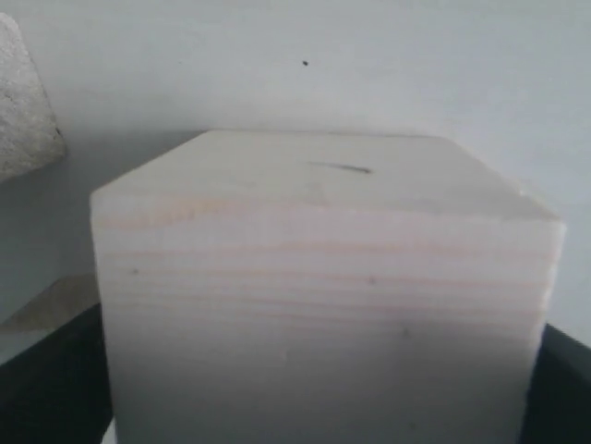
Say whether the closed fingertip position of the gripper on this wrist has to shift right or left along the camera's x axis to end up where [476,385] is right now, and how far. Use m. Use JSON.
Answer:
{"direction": "right", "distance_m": 0.032}

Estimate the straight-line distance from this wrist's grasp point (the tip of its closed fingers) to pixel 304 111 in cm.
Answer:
7.5

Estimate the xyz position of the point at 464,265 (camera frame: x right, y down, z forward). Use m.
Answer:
(0.029, 0.010, 0.078)

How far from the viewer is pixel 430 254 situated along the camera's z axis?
0.078 m

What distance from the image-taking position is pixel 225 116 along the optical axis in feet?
0.523

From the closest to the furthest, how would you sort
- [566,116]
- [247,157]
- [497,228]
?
[497,228], [247,157], [566,116]

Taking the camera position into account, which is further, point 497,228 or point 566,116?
point 566,116

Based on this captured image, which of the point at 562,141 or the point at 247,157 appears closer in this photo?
the point at 247,157

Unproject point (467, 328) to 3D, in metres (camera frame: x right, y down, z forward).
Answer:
(0.031, 0.022, 0.081)

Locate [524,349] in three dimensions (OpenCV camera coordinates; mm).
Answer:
(41, 26, 82)

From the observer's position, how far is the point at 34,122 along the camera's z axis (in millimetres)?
155

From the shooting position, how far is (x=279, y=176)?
0.314 feet

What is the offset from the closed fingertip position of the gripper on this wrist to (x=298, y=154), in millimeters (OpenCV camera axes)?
(0, -47, 2)

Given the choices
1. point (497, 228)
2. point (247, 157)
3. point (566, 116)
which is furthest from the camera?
point (566, 116)

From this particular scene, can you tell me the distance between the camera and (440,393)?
0.086 metres

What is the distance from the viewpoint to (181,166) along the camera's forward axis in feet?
0.330

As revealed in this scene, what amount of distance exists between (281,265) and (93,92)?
4.61 inches

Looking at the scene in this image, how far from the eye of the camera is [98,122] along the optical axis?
6.49 inches

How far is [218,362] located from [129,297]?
21 millimetres

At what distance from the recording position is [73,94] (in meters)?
0.162

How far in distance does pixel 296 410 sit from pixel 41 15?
0.491 ft

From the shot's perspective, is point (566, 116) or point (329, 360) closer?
point (329, 360)

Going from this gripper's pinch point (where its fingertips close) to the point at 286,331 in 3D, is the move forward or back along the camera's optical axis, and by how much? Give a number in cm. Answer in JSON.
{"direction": "back", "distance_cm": 3.6}

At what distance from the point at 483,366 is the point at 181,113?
12.3cm

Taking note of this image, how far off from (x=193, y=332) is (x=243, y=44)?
10.1 centimetres

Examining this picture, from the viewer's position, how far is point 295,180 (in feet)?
0.304

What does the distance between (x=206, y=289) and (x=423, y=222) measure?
0.040 metres
